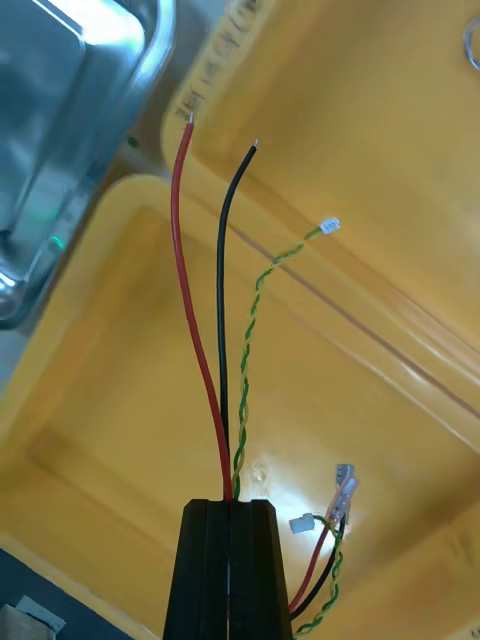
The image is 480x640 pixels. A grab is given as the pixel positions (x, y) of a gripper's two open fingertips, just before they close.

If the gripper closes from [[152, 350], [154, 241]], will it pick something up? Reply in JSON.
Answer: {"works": false, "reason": "misses"}

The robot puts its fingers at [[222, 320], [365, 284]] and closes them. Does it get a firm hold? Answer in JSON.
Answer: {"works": false, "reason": "misses"}

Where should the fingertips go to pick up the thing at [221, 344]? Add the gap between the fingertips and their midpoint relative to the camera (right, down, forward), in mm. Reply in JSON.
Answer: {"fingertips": [[211, 365], [214, 456]], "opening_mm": 41, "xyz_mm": [-7, 37, 155]}

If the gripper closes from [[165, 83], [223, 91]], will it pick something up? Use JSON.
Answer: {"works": false, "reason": "misses"}

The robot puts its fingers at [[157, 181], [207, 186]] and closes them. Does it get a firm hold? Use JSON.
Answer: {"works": true}

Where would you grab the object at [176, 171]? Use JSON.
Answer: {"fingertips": [[155, 172], [210, 182]]}

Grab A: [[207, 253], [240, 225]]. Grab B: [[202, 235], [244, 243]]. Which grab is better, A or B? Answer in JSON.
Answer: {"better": "B", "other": "slips"}

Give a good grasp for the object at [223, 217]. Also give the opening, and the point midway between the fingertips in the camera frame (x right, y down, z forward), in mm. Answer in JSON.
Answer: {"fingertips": [[199, 216], [252, 226]], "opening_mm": 26, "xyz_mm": [-3, -47, 189]}

